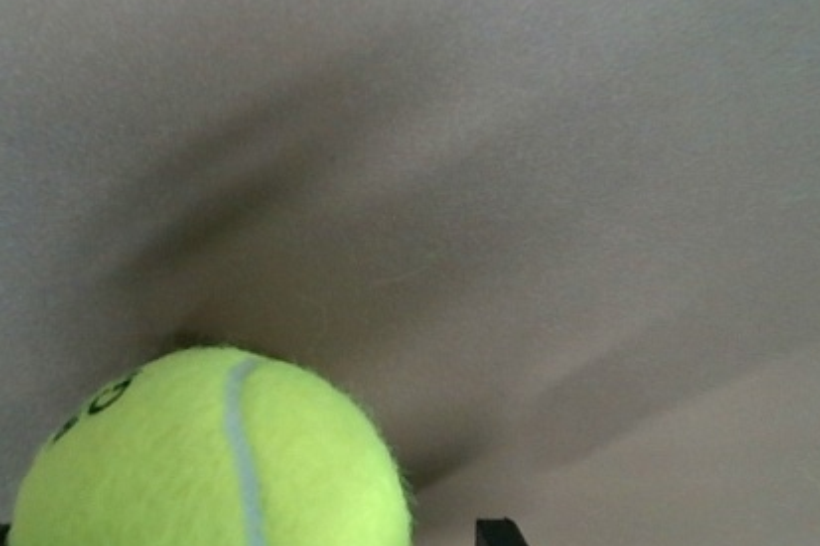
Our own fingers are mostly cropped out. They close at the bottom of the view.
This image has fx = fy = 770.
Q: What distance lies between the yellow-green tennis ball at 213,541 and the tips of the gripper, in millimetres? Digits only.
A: 59
